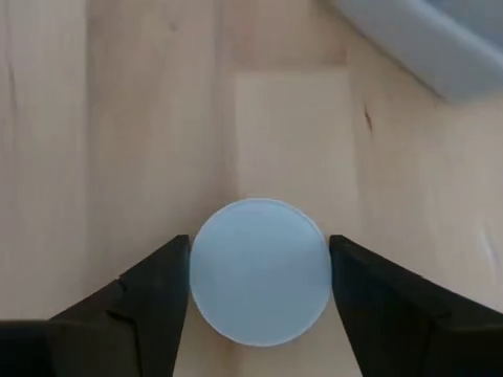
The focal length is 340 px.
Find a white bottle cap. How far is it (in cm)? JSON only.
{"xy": [260, 269], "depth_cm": 10.0}
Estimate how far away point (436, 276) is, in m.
0.110
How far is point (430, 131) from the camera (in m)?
0.115
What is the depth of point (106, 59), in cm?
11.6
